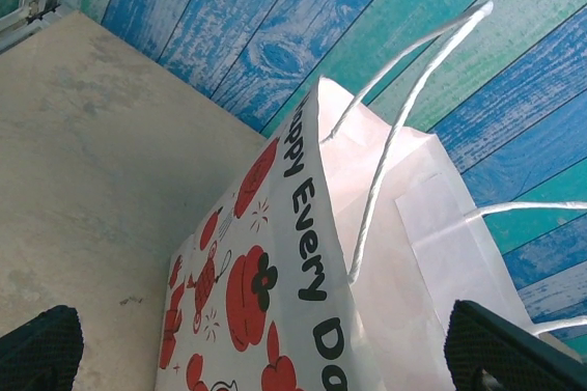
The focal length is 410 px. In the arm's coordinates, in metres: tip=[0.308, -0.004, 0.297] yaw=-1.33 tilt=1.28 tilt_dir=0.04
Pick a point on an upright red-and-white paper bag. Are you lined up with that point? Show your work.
Upright red-and-white paper bag: pixel (342, 278)
Where the gripper would land if lowered vertically: below the image
Offset right in the image ~ 0.056 m
Offset up in the image ~ 0.043 m
Image right, in the arm's axes = (cos(yaw), sin(yaw)) = (cos(-1.33), sin(-1.33)) = (0.238, -0.971)
Image up, in the arm's axes = (-sin(yaw), cos(yaw)) = (0.971, 0.238)
Move = offset right * image right + offset up * image up = 0.056 * (0.238, -0.971) + 0.043 * (0.971, 0.238) = (0.055, -0.044) m
New position = tip + move = (0.308, -0.004) + (0.055, -0.044) = (0.363, -0.048) m
Length of the move = sqrt(0.055**2 + (-0.044)**2) = 0.070 m
Lined up (within 0.02 m)? 0.070 >= 0.02, so no
